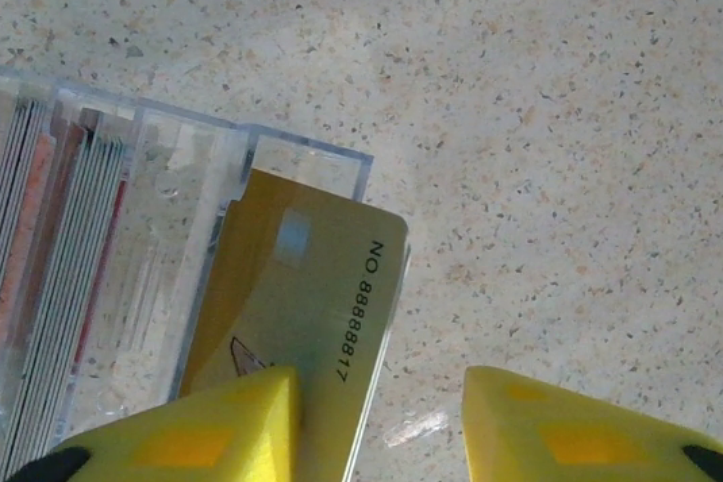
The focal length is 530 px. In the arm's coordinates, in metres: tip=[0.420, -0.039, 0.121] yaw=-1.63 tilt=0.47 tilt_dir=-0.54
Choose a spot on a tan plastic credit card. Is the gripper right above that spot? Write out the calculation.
Tan plastic credit card: pixel (310, 263)
Where the gripper would land: (381, 392)
Gap right in the image ≈ -0.011 m
Gap up in the image ≈ 0.021 m
Image right, in the arm's axes = (cos(yaw), sin(yaw)) = (cos(-1.63), sin(-1.63)) = (-0.059, -0.998)
Image up, in the arm's axes = (-sin(yaw), cos(yaw)) = (0.998, -0.059)
Move = gap right × image right + gap up × image up = -0.011 × (-0.059, -0.998) + 0.021 × (0.998, -0.059) = (0.022, 0.010) m
Target = tip + move = (0.420, -0.039) + (0.022, 0.010) = (0.442, -0.029) m
Distance to move = √(0.022² + 0.010²) = 0.024 m
Lined up (within 0.02 m)? 0.024 ≥ 0.02, so no
